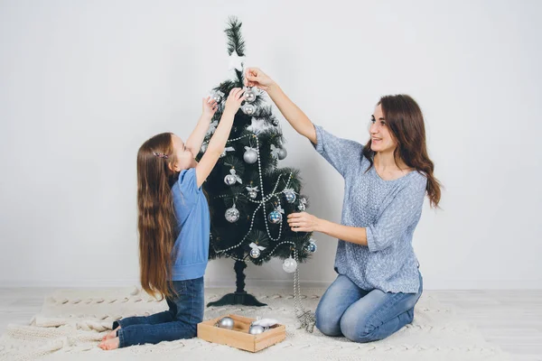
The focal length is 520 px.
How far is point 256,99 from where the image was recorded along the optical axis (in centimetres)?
234

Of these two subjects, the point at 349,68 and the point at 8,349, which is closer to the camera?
the point at 8,349

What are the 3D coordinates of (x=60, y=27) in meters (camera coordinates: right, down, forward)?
(-1.18, -0.86, 2.90)

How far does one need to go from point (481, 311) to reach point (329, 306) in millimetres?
850

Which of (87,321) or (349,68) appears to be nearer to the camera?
(87,321)

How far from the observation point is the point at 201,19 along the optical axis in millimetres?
2840

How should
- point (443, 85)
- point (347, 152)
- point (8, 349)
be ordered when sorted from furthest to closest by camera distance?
point (443, 85)
point (347, 152)
point (8, 349)

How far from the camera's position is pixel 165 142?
2.00 m

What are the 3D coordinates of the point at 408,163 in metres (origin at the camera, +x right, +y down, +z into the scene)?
(0.57, -0.07, 2.14)

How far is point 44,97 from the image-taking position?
292 centimetres

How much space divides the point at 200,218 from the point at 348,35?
4.63 ft

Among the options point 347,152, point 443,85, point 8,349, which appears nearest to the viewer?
point 8,349

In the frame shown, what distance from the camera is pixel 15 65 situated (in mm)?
2924

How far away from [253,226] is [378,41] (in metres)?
1.26

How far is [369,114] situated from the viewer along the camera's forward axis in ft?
9.32

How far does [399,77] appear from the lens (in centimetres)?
282

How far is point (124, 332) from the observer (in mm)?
1896

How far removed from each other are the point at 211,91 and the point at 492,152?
1603mm

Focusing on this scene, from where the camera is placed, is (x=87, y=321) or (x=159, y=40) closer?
(x=87, y=321)

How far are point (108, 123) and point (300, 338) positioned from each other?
5.36 ft

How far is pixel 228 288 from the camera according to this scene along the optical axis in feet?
9.46

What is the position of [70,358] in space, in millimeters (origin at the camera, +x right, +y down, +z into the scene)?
(-700, 621, 1802)

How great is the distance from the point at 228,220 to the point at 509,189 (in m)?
1.63
